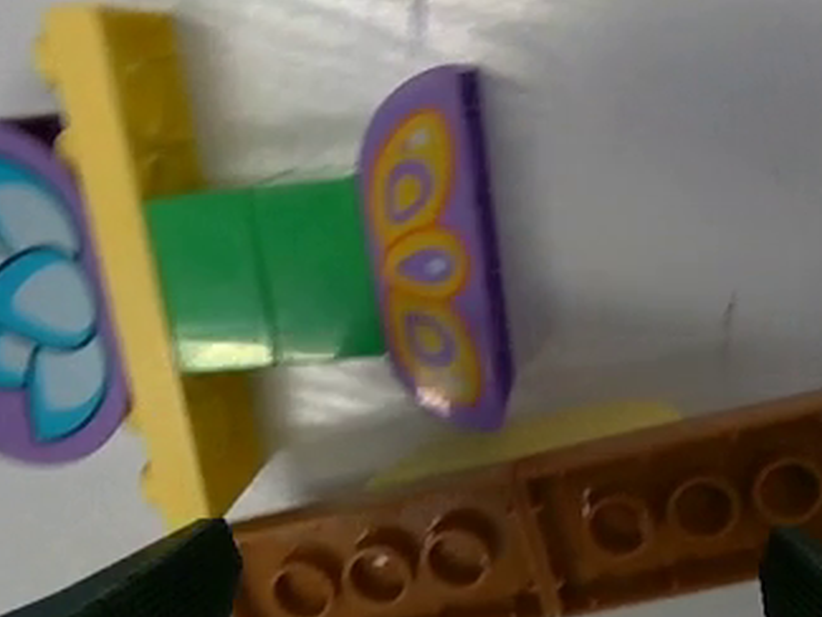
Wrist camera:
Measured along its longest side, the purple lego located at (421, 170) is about 6 cm.
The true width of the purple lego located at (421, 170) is 2 cm.
